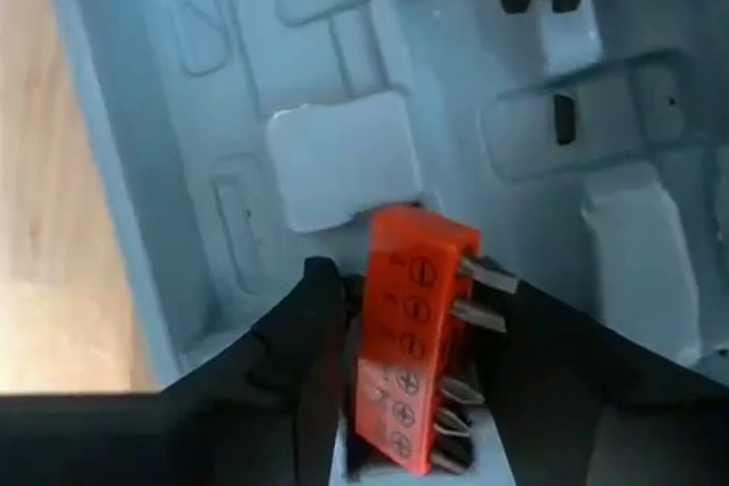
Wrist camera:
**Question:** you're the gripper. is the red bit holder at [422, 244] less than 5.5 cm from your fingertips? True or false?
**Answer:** True.

